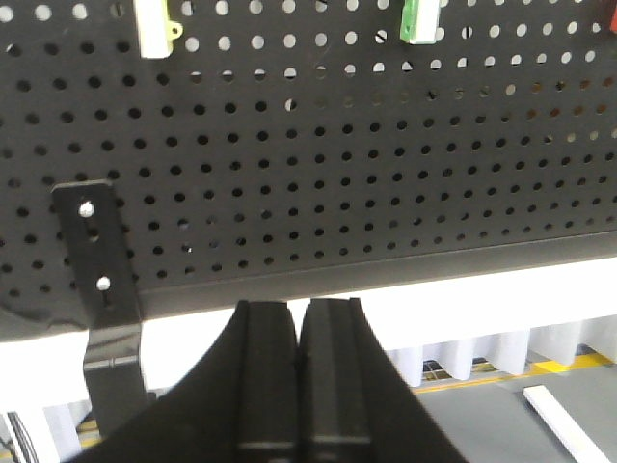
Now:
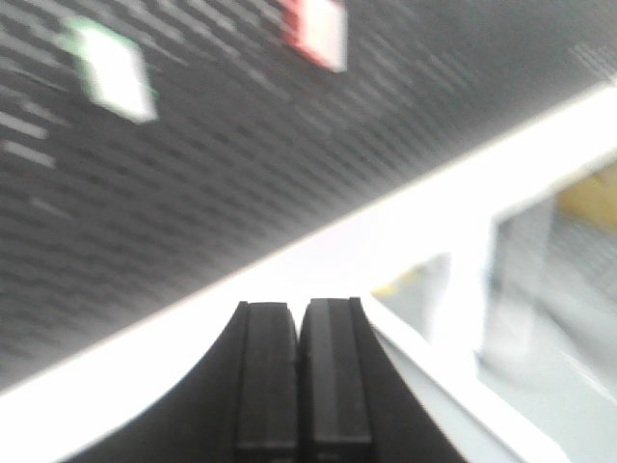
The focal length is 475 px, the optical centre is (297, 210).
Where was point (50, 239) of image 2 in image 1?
[274, 135]
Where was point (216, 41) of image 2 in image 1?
out of view
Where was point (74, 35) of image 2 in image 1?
out of view
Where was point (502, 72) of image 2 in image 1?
out of view
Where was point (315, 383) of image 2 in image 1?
on the gripper
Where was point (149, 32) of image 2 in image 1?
out of view
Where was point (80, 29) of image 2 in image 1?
out of view
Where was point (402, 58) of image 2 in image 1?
out of view
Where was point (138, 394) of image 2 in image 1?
hidden
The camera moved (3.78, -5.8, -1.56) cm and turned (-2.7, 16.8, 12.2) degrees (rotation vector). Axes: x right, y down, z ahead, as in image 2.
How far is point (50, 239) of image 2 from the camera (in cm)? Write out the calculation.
Match in image 1: (274, 135)
Lens distortion: small
Without the rotation = (274, 135) rotated by (2.7, -16.8, -12.2) degrees = (109, 129)
Disparity in y = 129 - 239 = -110 px
Pixels from centre = 129 - 210 = -81 px
Depth = (focal length × move down - pixels from centre × move ahead) / disparity = (475 × (-5.8) - (-81) × (-1.56)) / (-110) = (-2755 - 126.36) / (-110) = -2881.36 / (-110) = 26.2 cm
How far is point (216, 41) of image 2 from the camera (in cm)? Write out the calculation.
Match in image 1: out of view, so can't triangulate
Depth ≈ 26.8 cm
